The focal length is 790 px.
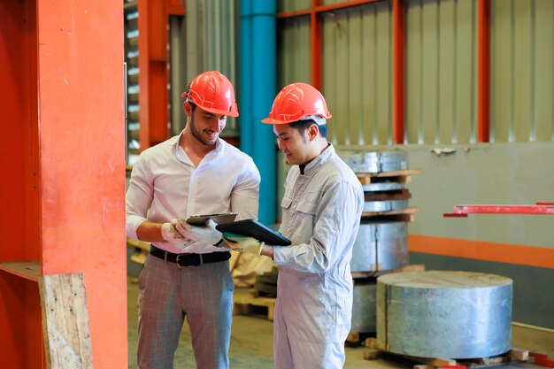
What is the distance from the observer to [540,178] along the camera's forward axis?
8.23 metres

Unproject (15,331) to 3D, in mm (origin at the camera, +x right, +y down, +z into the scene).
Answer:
(-1224, 687, 3715)

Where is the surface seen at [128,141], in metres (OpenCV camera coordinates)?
(-2.27, -0.66, 12.13)

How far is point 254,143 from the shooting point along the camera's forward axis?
11211 mm

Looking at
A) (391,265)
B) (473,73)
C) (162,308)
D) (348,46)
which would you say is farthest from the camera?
(348,46)

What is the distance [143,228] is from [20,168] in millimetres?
677

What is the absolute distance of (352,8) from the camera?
10695 mm

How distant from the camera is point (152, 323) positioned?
4.02 m

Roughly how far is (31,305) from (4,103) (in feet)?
3.09

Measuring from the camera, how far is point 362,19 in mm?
10570

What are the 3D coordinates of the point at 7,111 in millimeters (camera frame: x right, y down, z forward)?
(-1236, -337, 3641)

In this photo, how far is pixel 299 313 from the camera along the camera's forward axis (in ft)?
12.1

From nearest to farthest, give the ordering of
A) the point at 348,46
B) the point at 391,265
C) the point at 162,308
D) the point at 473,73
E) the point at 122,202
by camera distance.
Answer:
the point at 122,202 < the point at 162,308 < the point at 391,265 < the point at 473,73 < the point at 348,46

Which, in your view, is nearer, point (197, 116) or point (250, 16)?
point (197, 116)

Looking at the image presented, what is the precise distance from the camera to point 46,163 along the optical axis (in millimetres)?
3104

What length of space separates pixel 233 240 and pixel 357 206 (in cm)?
62

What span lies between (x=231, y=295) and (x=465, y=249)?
5349 mm

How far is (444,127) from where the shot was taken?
9477 millimetres

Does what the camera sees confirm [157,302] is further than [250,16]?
No

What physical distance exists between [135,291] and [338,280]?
738cm

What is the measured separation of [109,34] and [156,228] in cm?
109

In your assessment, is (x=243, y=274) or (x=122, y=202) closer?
(x=122, y=202)

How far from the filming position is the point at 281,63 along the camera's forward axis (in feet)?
39.0
